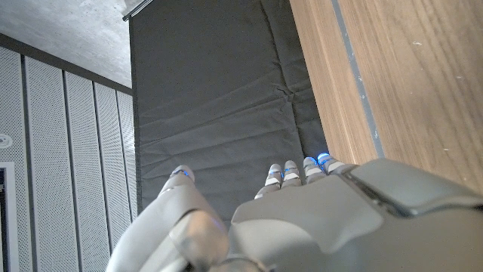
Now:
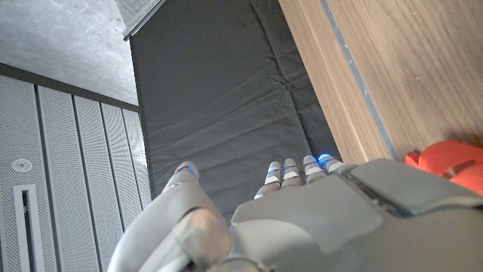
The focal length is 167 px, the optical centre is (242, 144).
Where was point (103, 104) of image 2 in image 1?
[96, 84]
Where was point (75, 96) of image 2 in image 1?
[66, 72]
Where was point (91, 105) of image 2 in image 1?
[84, 83]
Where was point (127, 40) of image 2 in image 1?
[126, 20]
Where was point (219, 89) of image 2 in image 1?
[218, 89]
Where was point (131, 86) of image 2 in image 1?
[127, 68]
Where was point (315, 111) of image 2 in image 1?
[314, 127]
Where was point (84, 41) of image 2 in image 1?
[79, 15]
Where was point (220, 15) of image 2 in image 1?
[227, 9]
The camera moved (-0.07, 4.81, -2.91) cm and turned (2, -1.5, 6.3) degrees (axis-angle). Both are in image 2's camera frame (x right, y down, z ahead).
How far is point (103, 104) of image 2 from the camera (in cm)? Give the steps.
In image 1: (96, 84)
Lens distortion: small, but non-square pixels can throw off triangulation
Estimated depth ≈ 154.2 cm
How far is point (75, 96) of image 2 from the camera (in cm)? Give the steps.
In image 1: (66, 72)
Lens distortion: small, but non-square pixels can throw off triangulation
Estimated depth ≈ 135.4 cm
